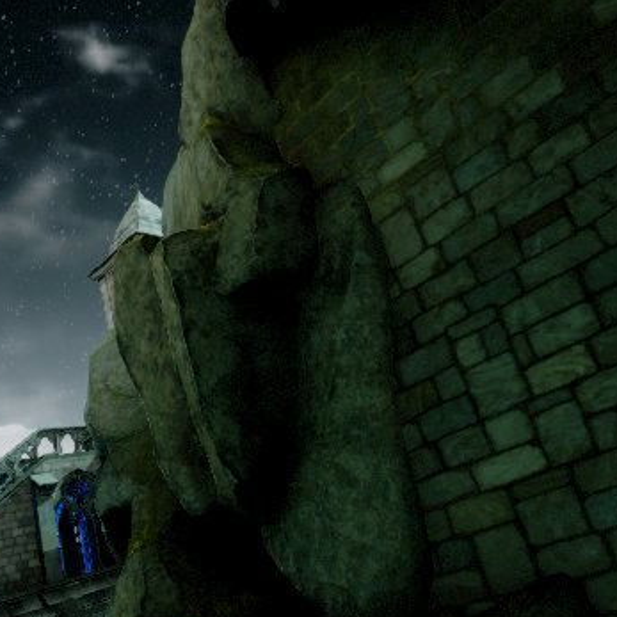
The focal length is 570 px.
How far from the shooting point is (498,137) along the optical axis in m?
7.71

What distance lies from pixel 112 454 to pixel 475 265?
927 cm

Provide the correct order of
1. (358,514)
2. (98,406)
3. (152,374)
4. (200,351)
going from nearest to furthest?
1. (358,514)
2. (200,351)
3. (152,374)
4. (98,406)

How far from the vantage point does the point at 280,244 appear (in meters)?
9.57

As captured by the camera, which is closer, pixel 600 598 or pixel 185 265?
pixel 600 598

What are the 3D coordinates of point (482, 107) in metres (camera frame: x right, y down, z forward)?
(2.51, -2.88, 7.92)

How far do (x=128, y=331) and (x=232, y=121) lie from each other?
450cm

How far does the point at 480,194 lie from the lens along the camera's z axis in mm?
7815

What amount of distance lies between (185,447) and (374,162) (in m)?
5.78

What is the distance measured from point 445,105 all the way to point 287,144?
331 centimetres

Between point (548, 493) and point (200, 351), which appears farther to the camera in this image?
point (200, 351)

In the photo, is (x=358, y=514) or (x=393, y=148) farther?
(x=393, y=148)

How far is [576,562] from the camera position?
6.42 meters

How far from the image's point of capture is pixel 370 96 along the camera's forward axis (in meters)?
9.39

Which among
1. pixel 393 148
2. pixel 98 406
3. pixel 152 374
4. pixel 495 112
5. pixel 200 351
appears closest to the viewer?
pixel 495 112

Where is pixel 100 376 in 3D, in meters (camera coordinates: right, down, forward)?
(-6.09, 2.06, 18.36)

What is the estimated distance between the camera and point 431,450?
7976 millimetres

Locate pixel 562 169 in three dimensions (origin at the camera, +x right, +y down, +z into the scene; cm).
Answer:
(332, -181, 702)

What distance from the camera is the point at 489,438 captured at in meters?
7.37

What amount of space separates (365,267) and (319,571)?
4703 millimetres

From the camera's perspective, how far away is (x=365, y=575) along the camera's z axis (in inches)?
322

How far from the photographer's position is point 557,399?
267 inches

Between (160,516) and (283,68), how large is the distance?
894cm
